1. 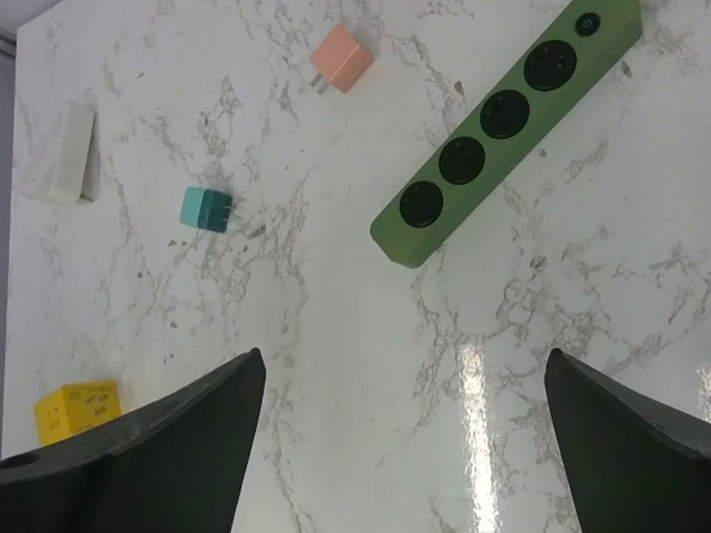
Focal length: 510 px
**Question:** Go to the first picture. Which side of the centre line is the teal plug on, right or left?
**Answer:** left

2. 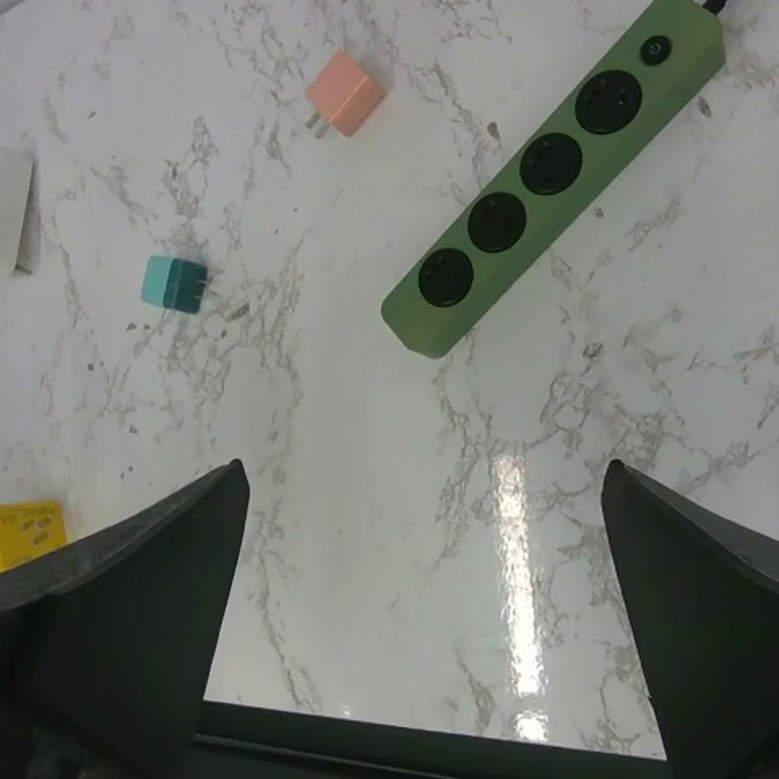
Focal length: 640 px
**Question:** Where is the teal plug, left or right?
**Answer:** left

